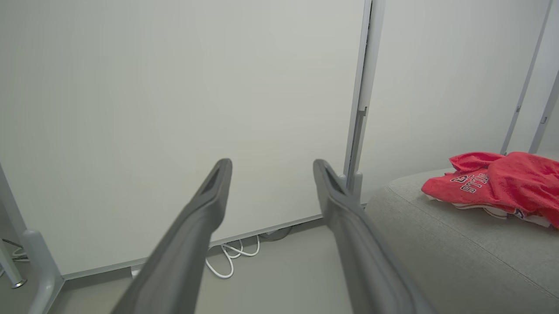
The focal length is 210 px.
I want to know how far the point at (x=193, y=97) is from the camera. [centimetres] 56.0 centimetres.
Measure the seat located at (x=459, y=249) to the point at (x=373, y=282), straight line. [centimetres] 47.4 centimetres.
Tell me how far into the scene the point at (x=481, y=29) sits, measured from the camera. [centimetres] 84.9 centimetres.
